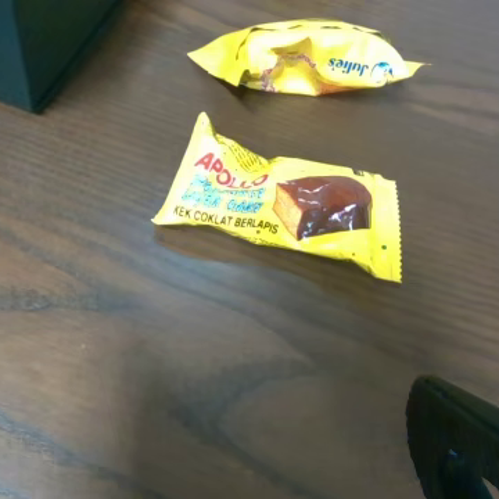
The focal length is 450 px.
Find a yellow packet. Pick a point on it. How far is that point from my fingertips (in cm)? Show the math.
Where the fingertips would meet: pixel (182, 412), depth ≈ 9.5 cm
Yellow packet: pixel (308, 207), depth ≈ 19.5 cm
Ahead = object depth − fingertip depth = 19.5 − 9.5 = 10.0 cm
Right of the fingertips ≈ 5.4 cm
Down from the fingertips ≈ -5.2 cm
Distance = √(ahead² + right² + down²) = √(10.0² + 5.4² + (-5.2)²) = 12.5 cm
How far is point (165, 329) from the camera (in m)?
0.19
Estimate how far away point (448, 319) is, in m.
0.21
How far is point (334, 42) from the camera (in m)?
0.24
